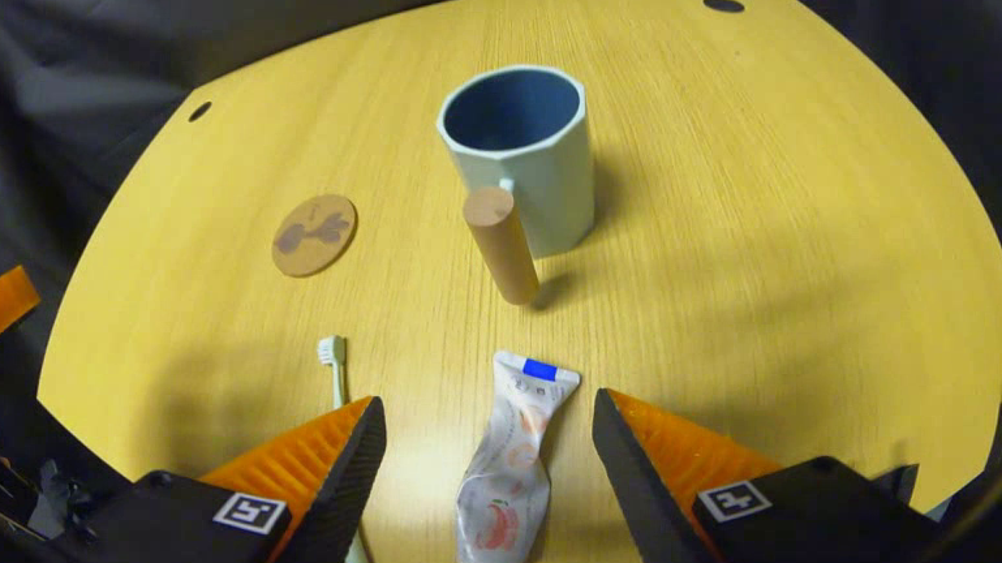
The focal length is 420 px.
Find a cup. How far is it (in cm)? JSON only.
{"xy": [515, 115], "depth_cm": 24.8}
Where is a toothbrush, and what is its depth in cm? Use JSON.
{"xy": [330, 349], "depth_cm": 25.2}
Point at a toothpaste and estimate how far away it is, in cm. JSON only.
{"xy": [503, 486], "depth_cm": 17.8}
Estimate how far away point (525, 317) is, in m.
0.247
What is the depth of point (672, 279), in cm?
23.4
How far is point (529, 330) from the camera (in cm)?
24.2
